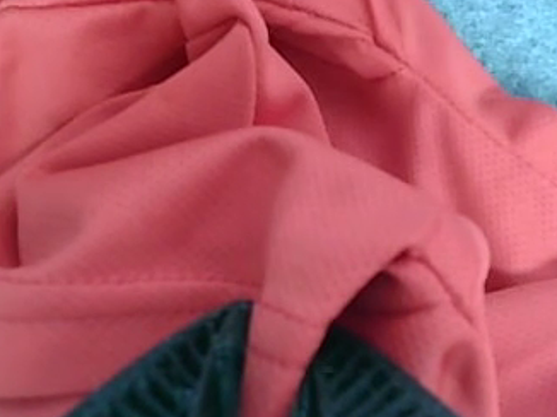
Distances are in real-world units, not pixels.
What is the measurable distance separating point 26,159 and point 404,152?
0.247 feet

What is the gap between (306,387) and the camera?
120 millimetres

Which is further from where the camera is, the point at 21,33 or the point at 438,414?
the point at 21,33

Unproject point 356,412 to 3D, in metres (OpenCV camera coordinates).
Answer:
(0.011, 0.027, 0.104)

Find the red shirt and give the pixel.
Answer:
[366,200]

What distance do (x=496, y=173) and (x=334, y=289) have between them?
48 mm

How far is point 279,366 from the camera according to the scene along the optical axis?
12.2 centimetres

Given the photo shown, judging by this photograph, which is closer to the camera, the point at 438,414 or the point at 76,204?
the point at 438,414

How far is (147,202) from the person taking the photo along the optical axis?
14.1 centimetres

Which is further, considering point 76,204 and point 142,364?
point 76,204

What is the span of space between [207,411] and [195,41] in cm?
7.9

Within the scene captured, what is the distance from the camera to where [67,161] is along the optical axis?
6.11 inches

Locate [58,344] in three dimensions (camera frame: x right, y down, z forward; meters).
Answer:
(-0.039, 0.024, 0.143)

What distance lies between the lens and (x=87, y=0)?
0.16 metres

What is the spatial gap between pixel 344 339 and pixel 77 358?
0.05m

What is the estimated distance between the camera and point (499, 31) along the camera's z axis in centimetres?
17.6

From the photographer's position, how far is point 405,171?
15.3 cm

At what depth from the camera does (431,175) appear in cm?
15.1
